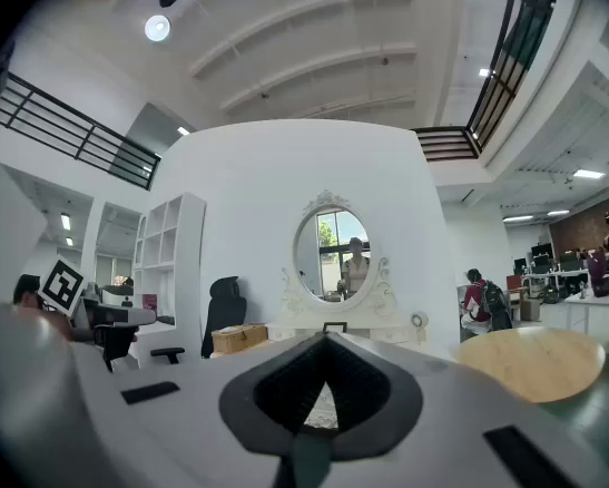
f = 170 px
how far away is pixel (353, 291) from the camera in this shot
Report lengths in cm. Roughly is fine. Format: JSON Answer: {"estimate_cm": 90}
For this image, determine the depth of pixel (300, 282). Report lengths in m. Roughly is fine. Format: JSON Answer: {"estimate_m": 0.99}
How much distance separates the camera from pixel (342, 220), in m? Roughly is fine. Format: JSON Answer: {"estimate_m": 1.01}
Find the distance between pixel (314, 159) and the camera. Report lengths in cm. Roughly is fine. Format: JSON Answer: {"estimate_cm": 116}
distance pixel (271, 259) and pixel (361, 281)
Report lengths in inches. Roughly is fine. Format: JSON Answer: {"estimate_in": 24}
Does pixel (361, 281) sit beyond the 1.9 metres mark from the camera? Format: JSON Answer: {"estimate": false}
